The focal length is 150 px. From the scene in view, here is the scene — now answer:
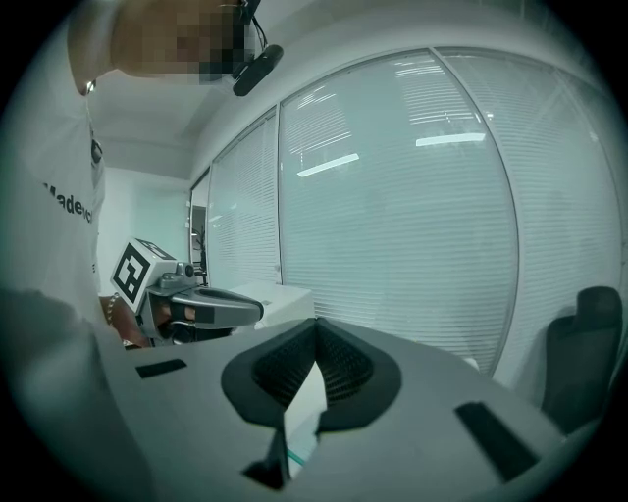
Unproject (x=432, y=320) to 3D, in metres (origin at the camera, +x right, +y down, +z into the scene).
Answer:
(0.442, 0.273, 0.446)

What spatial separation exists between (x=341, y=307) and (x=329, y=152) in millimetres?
725

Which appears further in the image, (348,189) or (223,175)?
(223,175)

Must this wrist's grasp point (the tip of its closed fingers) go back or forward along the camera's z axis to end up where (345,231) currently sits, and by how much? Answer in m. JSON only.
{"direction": "forward", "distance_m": 0.505}

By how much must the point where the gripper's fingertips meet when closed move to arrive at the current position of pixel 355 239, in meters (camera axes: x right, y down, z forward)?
(0.169, -0.090, 0.486)

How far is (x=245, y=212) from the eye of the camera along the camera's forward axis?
0.968 metres

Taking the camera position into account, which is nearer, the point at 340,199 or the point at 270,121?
the point at 340,199

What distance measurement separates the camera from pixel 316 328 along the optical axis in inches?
3.74

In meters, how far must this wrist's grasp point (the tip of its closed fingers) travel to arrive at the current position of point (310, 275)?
0.605

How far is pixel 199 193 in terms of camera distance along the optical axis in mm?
1835

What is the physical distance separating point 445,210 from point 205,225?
1.908 m

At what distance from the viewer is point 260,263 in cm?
88.8

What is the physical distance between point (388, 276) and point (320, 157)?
0.623m

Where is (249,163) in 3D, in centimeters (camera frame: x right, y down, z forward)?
(-49.2, -63.5, 95.8)

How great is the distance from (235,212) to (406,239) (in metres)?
1.120

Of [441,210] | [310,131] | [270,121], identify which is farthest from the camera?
[270,121]

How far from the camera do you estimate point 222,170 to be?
120.2 centimetres

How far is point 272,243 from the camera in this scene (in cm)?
82.8

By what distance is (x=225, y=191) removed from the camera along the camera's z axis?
1.145 metres

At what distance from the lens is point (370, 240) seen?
1.846ft

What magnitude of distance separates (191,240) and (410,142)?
2659 mm

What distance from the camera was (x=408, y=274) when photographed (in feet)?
1.621

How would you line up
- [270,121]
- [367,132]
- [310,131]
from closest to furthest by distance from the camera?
[367,132] → [310,131] → [270,121]

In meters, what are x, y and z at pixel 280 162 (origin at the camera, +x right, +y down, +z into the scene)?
(-0.212, -0.512, 0.791)

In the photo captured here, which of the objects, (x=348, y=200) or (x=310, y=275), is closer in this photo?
(x=348, y=200)

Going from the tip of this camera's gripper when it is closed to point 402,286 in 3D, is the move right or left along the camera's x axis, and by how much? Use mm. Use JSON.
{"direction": "right", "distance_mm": 335}

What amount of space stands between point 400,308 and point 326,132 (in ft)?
2.865
